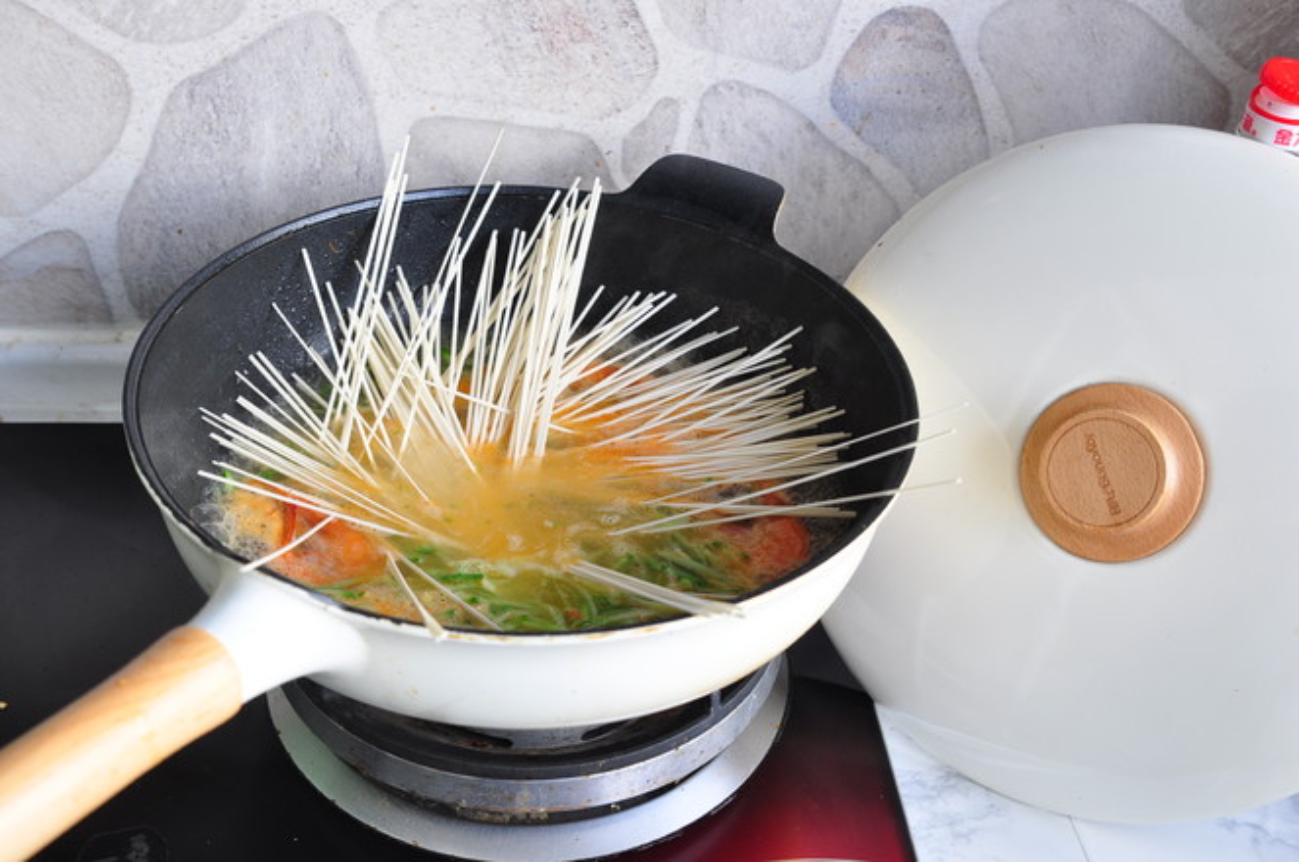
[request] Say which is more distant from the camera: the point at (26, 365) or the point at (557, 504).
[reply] Out of the point at (26, 365) and the point at (557, 504), the one further from the camera is the point at (26, 365).
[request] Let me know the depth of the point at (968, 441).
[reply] The camera sees the point at (968, 441) at a depth of 79.9 centimetres.
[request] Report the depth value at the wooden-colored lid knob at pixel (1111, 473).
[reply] The range from the camera to the wooden-colored lid knob at pixel (1111, 473) is 75.4 centimetres.
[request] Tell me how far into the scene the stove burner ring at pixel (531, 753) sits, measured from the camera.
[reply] The distance from the camera to the stove burner ring at pixel (531, 753) is 77.4 centimetres.
